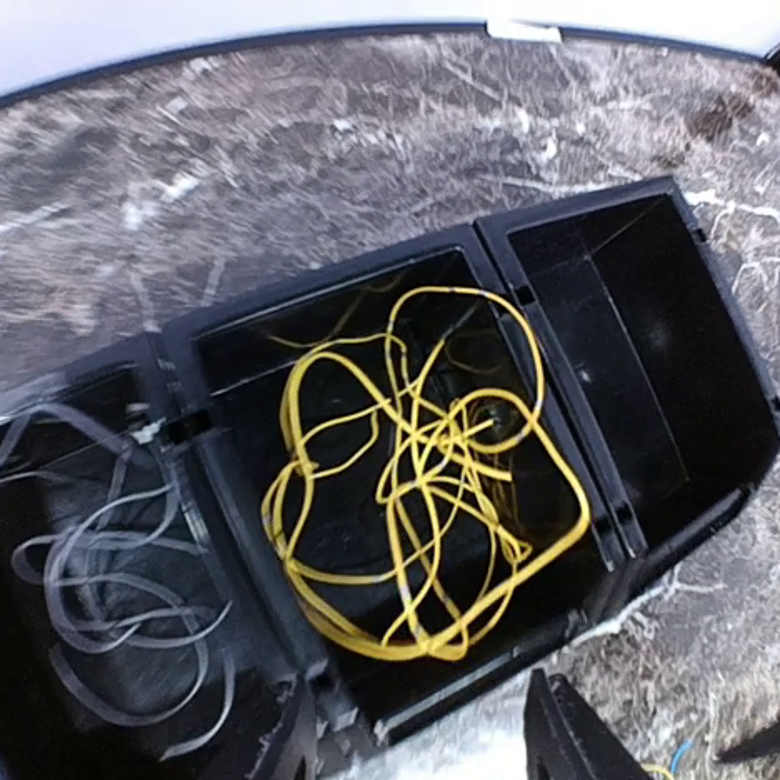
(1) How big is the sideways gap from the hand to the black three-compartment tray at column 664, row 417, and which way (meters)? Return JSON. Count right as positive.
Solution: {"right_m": 0.143}
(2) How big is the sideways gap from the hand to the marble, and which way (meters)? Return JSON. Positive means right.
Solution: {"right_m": -0.162}
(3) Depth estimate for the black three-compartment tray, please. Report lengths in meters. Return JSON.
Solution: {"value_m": 0.306}
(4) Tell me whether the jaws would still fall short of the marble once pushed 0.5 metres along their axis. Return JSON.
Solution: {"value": false}
